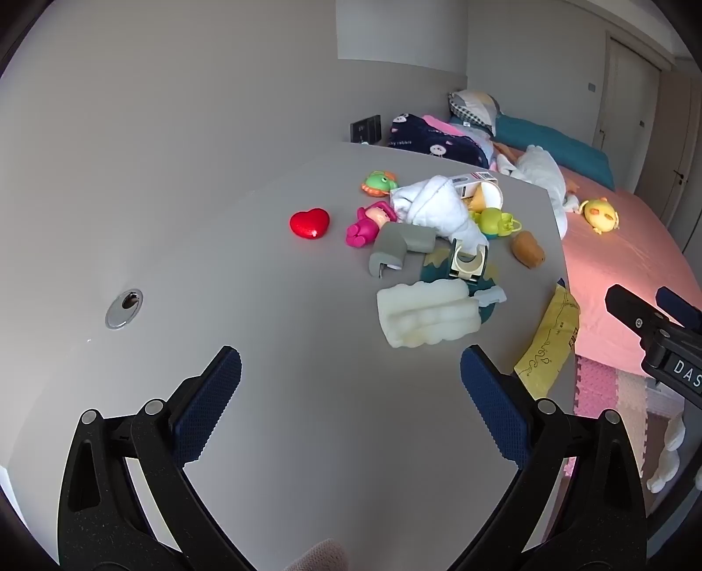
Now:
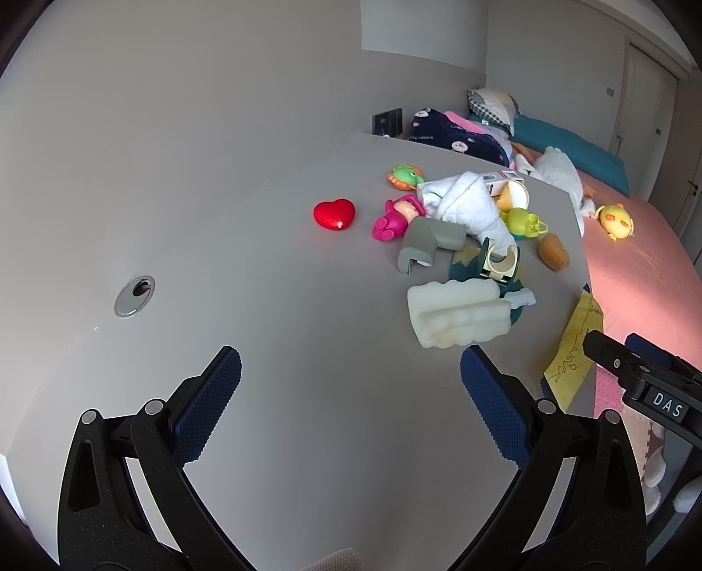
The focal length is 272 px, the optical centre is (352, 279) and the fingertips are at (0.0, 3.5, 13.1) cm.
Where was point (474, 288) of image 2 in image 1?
[442, 288]
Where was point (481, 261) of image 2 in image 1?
[449, 261]
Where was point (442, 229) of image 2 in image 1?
[412, 233]
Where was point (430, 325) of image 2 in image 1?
[399, 325]
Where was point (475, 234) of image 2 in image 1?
[446, 236]
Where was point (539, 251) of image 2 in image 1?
[513, 249]
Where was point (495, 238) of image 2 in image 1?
[464, 239]
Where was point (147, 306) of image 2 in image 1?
[136, 318]
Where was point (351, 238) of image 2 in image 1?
[326, 246]
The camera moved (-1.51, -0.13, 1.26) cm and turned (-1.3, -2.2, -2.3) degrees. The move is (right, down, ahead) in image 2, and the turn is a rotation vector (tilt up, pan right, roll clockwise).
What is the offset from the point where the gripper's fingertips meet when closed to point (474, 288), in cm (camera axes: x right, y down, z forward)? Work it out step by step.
In image 1: (442, 288)
Lens distortion: too large to triangulate
Estimated depth ≈ 20.1 cm
Right of the camera ≈ 9.7 cm
Down from the camera ≈ 0.7 cm
From the fingertips = (right, down, depth) − fingertips = (9.7, 0.7, 20.1) − (0.0, 3.5, 13.1) = (9.7, -2.8, 7.0) cm
If I closed now, would that point be between the fingertips? no
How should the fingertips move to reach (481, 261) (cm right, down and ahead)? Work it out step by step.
In image 1: (449, 261)
Lens distortion: too large to triangulate
Estimated depth ≈ 22.5 cm
Right of the camera ≈ 11.6 cm
Down from the camera ≈ -1.7 cm
From the fingertips = (right, down, depth) − fingertips = (11.6, -1.7, 22.5) − (0.0, 3.5, 13.1) = (11.6, -5.2, 9.4) cm
If I closed now, would that point be between the fingertips? no
